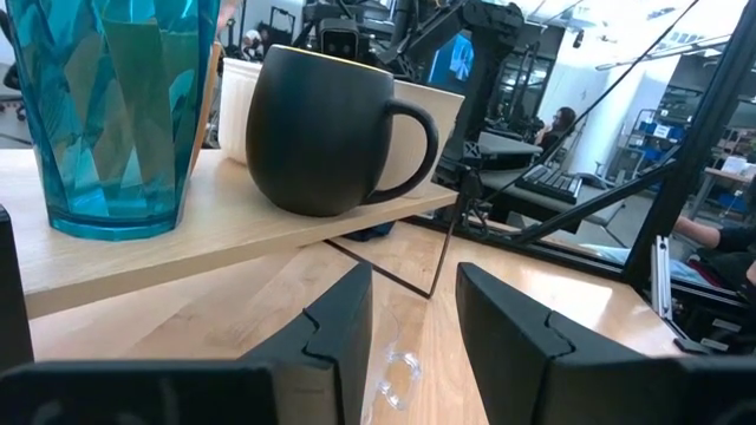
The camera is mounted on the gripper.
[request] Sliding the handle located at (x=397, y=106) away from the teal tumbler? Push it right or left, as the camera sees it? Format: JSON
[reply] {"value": "right"}
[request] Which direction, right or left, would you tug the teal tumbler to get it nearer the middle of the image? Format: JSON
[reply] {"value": "right"}
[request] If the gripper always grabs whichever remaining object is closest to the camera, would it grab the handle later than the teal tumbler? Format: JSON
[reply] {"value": "yes"}
